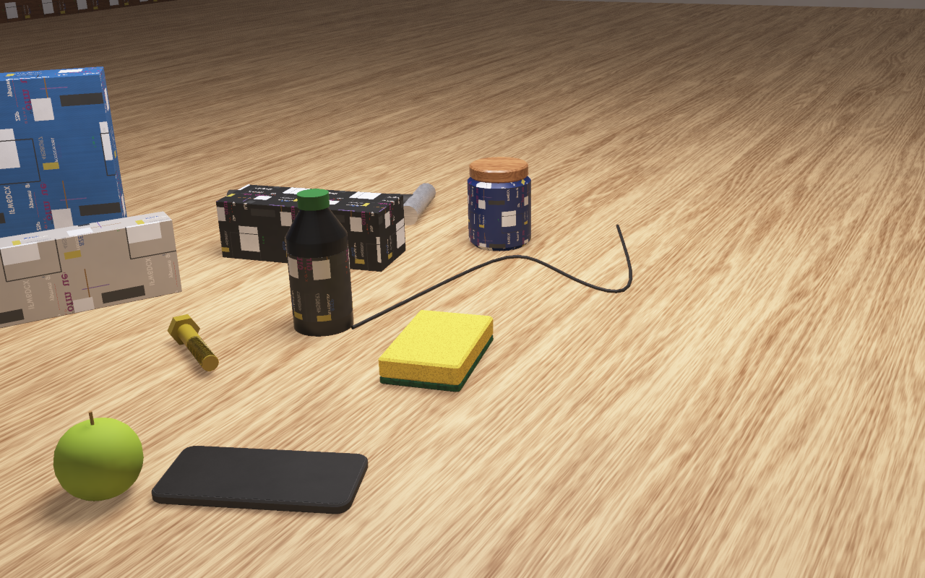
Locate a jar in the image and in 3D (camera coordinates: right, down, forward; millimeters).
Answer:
(499, 204), at (43, -98, 1155)

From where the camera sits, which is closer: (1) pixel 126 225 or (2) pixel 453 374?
(2) pixel 453 374

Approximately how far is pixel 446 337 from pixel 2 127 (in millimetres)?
628

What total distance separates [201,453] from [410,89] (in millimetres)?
1579

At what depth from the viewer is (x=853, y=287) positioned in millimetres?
1044

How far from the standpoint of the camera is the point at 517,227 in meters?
1.171

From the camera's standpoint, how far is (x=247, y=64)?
2634 mm

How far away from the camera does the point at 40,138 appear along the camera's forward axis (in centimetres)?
117.2

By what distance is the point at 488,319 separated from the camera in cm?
92.8

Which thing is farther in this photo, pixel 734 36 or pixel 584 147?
pixel 734 36

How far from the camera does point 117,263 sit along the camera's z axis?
1.043 m

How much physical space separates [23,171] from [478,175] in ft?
1.766

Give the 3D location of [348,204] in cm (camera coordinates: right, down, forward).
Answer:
(-13.0, -9.7, 113.6)

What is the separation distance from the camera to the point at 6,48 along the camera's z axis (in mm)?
3087

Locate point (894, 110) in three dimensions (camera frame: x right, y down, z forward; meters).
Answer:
(0.805, -0.332, 1.859)

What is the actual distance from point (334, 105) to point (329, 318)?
118.4 centimetres

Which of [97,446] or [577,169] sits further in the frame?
[577,169]

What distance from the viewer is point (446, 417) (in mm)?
807
